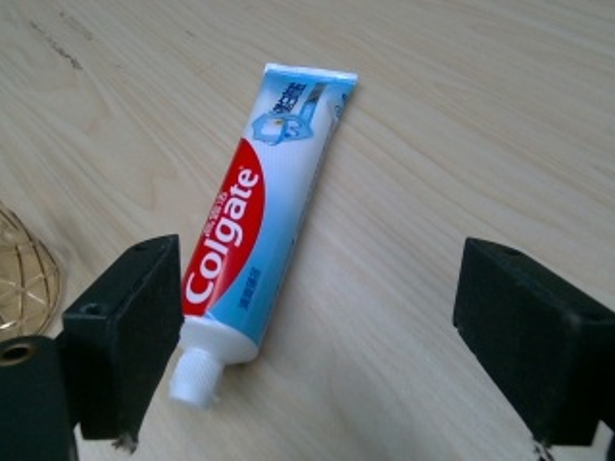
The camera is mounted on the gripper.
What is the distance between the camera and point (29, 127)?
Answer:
around 25.7 centimetres
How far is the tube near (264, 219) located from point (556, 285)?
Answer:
around 11.8 centimetres
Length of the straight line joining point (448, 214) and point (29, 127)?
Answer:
around 26.0 centimetres
